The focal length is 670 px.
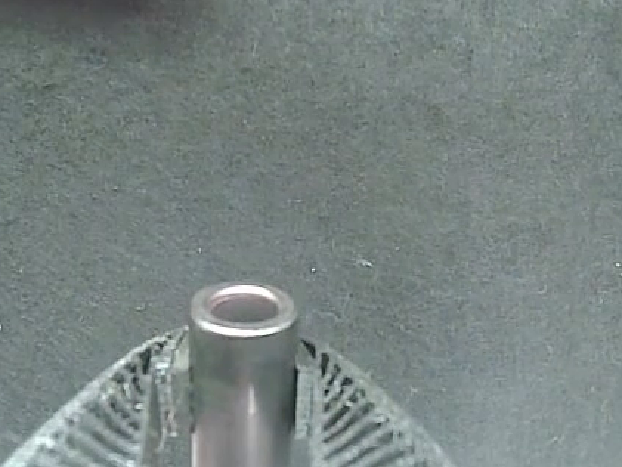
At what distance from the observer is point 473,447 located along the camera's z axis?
0.844 feet

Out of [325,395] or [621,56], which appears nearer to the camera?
[325,395]

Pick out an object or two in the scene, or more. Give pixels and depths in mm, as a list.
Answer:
- sleeve (238,398): 116 mm

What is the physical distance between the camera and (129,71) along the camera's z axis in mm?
256

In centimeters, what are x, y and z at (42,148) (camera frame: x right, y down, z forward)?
(-10.7, -3.4, 26.0)

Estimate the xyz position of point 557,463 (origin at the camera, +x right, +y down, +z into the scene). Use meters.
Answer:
(0.090, 0.085, 0.256)

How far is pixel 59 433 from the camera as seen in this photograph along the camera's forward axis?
9.4 cm

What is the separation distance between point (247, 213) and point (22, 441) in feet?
0.444

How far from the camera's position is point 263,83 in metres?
0.254

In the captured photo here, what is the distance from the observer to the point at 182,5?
0.832ft

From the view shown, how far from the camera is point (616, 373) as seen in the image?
0.832 feet

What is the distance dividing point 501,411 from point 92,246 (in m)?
0.169

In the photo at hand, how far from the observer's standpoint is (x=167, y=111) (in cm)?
25.7

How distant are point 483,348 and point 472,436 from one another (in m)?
0.034

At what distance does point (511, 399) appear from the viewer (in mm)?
256

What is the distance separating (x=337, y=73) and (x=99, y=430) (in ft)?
0.603

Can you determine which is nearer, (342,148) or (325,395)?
(325,395)
